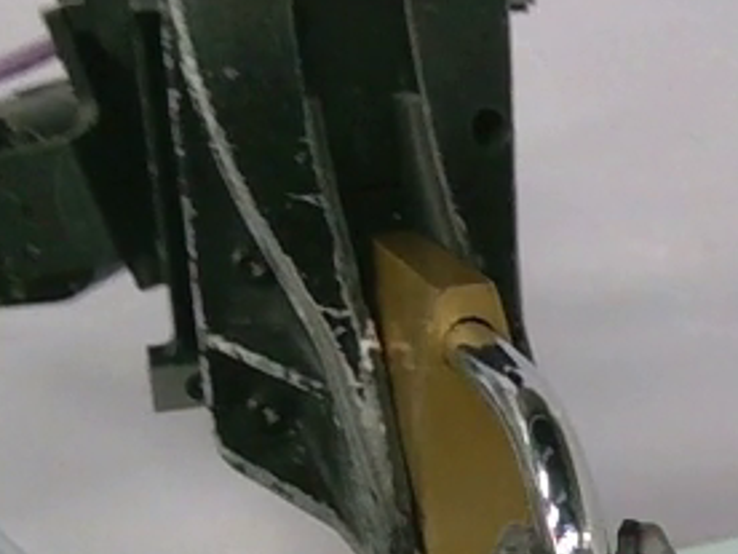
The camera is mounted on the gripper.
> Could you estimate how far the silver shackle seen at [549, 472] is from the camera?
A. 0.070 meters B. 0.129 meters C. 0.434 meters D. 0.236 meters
B
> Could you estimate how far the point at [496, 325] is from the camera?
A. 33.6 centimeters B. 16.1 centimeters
B
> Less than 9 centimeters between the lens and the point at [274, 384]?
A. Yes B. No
B
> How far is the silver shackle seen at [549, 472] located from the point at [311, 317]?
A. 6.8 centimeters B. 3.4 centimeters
A
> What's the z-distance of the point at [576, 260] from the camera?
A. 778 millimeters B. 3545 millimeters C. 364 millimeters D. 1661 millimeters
A
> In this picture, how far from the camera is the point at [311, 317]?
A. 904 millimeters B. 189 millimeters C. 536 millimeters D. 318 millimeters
B
